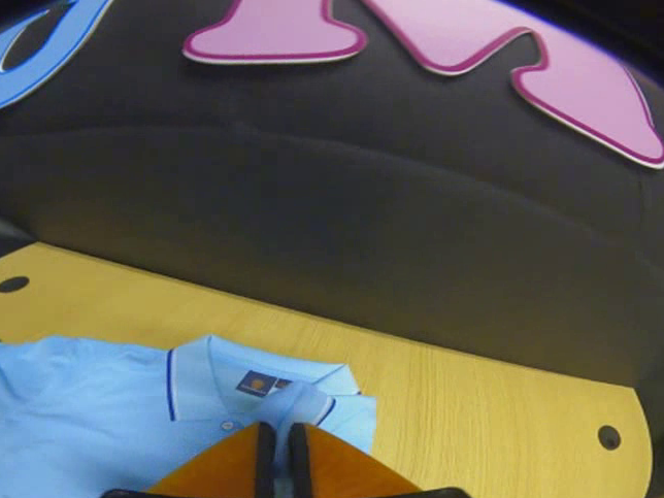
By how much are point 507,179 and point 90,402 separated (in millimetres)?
424

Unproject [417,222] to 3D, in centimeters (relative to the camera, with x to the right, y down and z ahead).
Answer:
(7.4, -2.9, 26.3)

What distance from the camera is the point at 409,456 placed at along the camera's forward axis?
0.721 feet

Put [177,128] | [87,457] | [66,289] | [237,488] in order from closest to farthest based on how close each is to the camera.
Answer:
[237,488]
[87,457]
[177,128]
[66,289]

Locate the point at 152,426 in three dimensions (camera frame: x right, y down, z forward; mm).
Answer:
(-147, 162, 185)

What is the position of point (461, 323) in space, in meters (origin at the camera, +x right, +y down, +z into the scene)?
(0.156, 0.089, 0.334)

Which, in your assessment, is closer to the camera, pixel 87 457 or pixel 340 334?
pixel 87 457

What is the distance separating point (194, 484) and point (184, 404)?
0.19m

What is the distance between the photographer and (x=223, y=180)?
0.27 metres

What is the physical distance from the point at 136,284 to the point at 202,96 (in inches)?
12.61

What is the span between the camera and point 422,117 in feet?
0.66

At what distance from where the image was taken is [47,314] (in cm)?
27.5

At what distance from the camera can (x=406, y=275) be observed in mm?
305

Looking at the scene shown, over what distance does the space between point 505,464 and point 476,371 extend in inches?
6.50

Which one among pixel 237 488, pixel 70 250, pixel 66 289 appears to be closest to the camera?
pixel 237 488

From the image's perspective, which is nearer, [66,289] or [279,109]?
[279,109]

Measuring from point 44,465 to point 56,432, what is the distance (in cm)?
4.3

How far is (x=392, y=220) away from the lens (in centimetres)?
26.7

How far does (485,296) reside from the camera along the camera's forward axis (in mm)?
301

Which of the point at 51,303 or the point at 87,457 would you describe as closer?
the point at 87,457

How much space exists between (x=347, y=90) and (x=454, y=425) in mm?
370

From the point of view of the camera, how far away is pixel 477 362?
1.257 feet

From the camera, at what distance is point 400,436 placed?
0.24 meters
